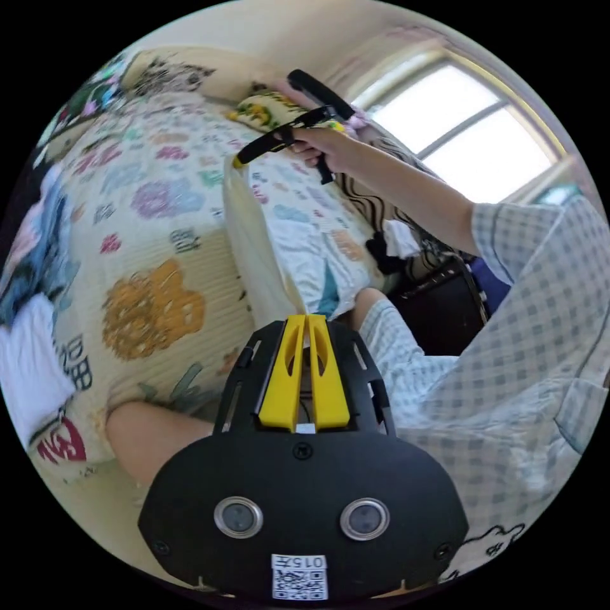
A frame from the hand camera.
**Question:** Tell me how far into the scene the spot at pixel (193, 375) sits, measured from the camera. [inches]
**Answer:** Roughly 8 inches from the viewpoint.

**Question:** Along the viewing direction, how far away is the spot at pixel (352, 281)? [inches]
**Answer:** That's 19 inches.

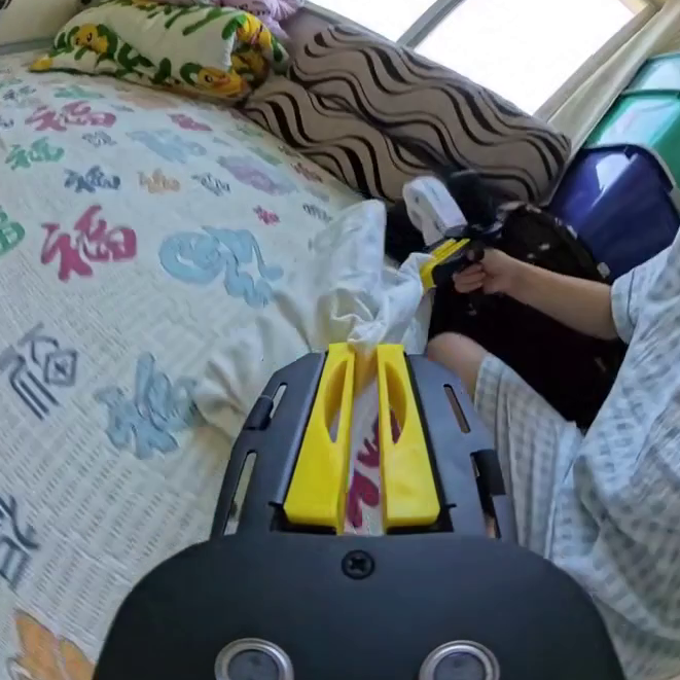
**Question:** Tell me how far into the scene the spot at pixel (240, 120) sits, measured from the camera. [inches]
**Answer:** Roughly 25 inches from the viewpoint.

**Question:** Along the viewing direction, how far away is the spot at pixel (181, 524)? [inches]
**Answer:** That's 5 inches.

